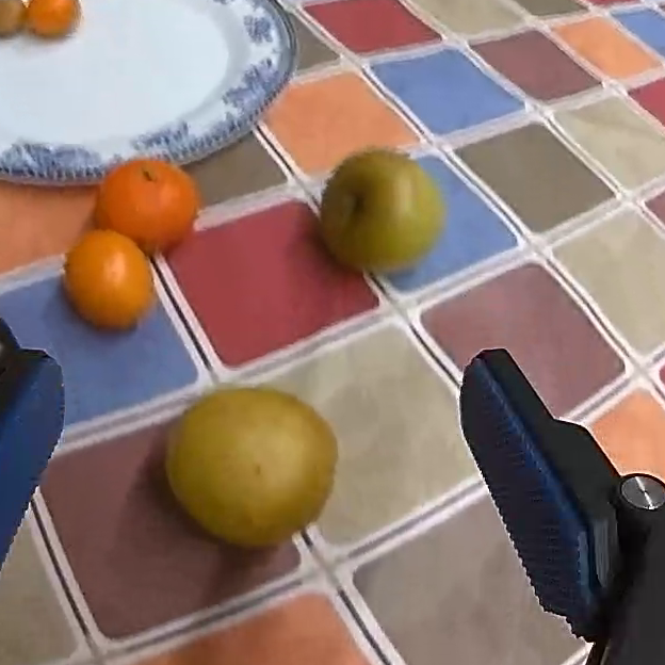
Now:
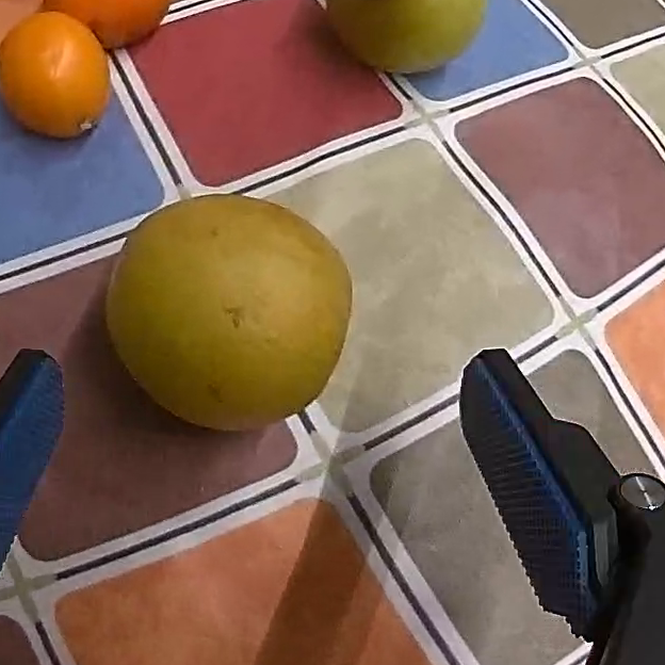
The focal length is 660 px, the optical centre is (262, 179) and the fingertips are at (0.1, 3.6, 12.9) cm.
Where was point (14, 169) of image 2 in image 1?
[80, 352]
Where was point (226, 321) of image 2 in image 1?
[250, 471]
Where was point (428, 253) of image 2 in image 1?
[398, 415]
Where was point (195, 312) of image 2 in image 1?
[228, 465]
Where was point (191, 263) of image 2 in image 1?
[224, 434]
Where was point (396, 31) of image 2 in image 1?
[373, 248]
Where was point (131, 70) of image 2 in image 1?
[168, 274]
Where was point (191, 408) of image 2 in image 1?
[228, 530]
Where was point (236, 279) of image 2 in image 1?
[256, 443]
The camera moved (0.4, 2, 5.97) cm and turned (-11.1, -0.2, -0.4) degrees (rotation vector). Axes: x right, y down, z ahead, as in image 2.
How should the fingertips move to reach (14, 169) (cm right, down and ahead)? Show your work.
Match in image 1: (80, 352)
Lens distortion: small
With the camera's turn undone = (80, 352) rotated by (11.1, 0.2, 0.4) degrees = (87, 219)
Parallax in x = 87 - 14 = 73 px
Pixels from centre = 87 - 262 = -175 px
Depth = (focal length × move right - pixels from centre × move ahead) / parallax = (660 × 0.4 - (-175) × 5.97) / 73 = (264 - (-1044.75)) / 73 = 1308.75 / 73 = 17.9 cm
Right of the camera ≈ -7.1 cm
Down from the camera ≈ -0.3 cm
Offset = (right, down, depth) - fingertips = (-7.1, -0.3, 17.9) - (0.1, 3.6, 12.9) = (-7.2, -3.9, 5.0) cm
Would closing now pinch that exact spot? no
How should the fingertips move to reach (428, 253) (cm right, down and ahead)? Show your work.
Match in image 1: (398, 415)
Lens distortion: too large to triangulate
Depth ≈ 17.0 cm
Right of the camera = (x - centre x) × depth / focal length = (428 - 262) × 17.0 / 660 = 4.3 cm
Down from the camera = (y - centre y) × depth / focal length = (253 - 179) × 17.0 / 660 = 1.9 cm
Offset = (right, down, depth) - fingertips = (4.3, 1.9, 17.0) - (0.1, 3.6, 12.9) = (4.2, -1.7, 4.1) cm
Would closing now pinch that exact spot? no
